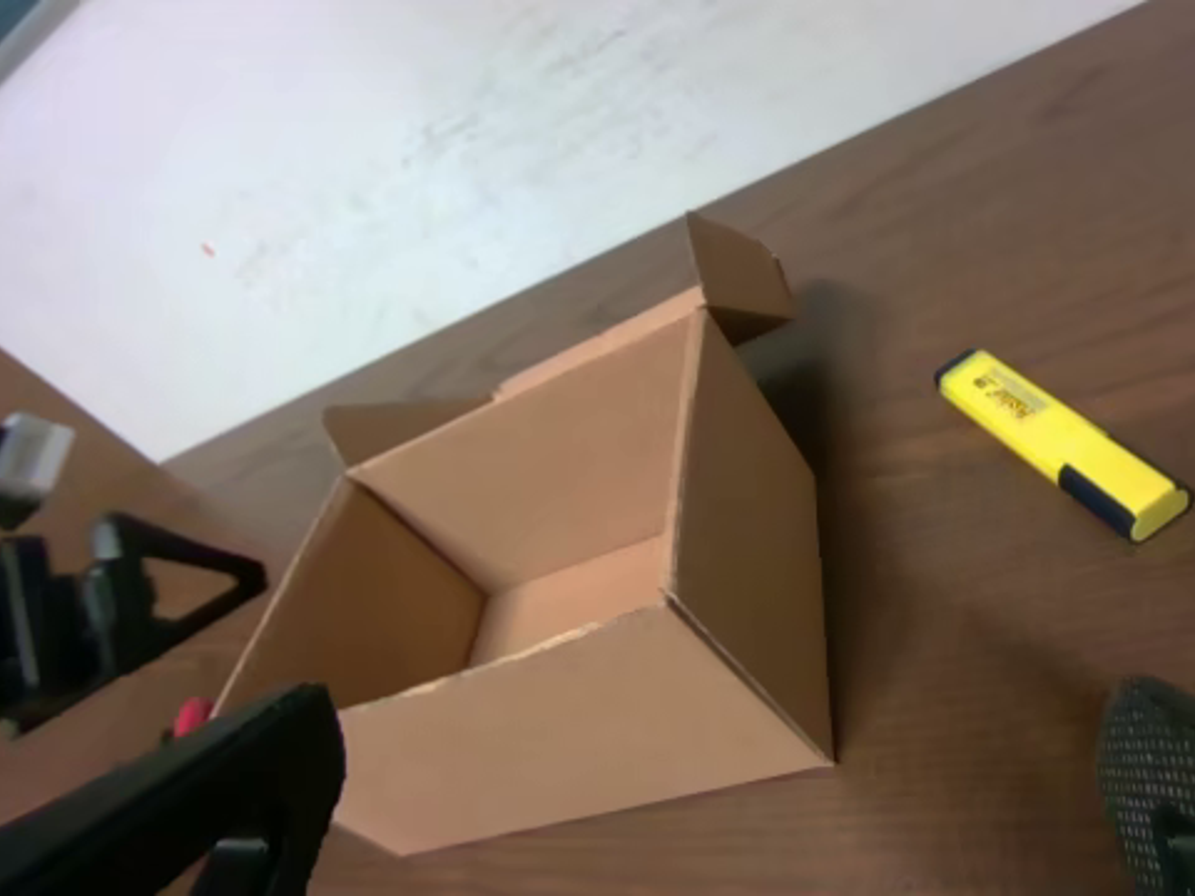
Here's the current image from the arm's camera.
**How wide does the hand have to open to take the yellow marker? Answer in a sentence.**
To grasp the yellow marker, the gripper must open about 2.4 cm.

**Estimate the real-world distance between the yellow marker located at <1124, 489> and the box located at <548, 601>. Answer in a sentence.**
Going straight from the yellow marker located at <1124, 489> to the box located at <548, 601> covers 25.8 cm.

**What depth does the camera see the yellow marker at? Answer in a sentence.**
The image puts the yellow marker at a depth of 25.2 cm.

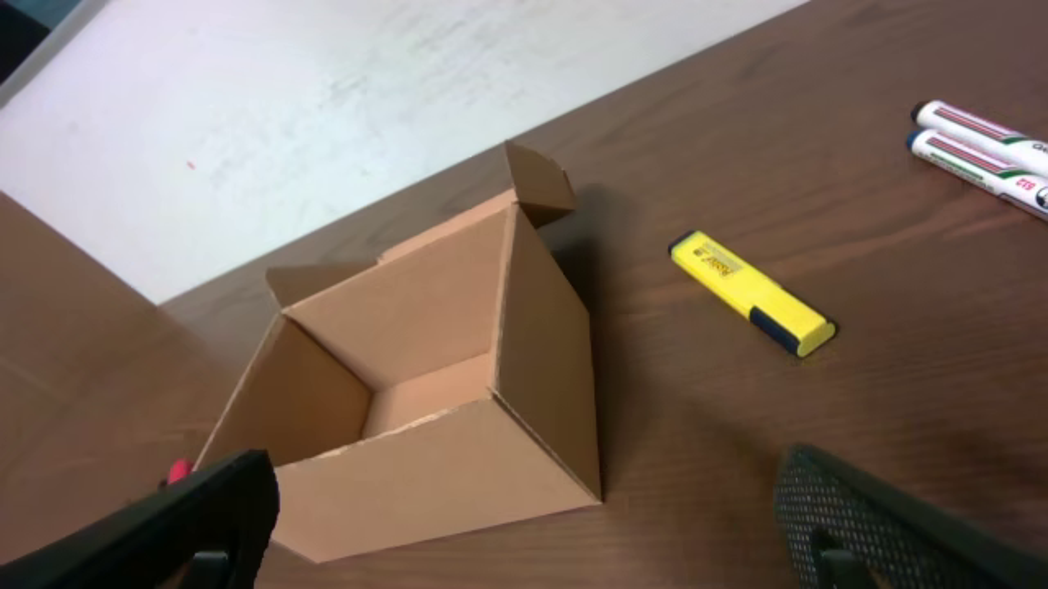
**Estimate the real-world distance between the yellow marker located at <798, 328> and the box located at <413, 400>. Answer in a sentence.**
Going straight from the yellow marker located at <798, 328> to the box located at <413, 400> covers 26.0 cm.

**What depth does the camera see the box at? Answer in a sentence.**
The image puts the box at a depth of 39.1 cm.

